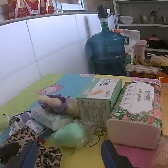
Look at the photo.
The distance between the camera and the surface at (139, 89) comes out to 0.264m.
Comparing how far the surface at (47, 144) and the surface at (143, 27) are from the camera, the farther is the surface at (143, 27).
The direct distance between the surface at (47, 144) and the surface at (143, 84) works out to 0.225m.
The distance of the surface at (83, 3) from the surface at (139, 89) is about 1.185m.
Relative to the camera, the surface at (143, 84) sits at a depth of 0.285m.
Along the camera's viewing axis, the surface at (67, 99) is 0.265m out.
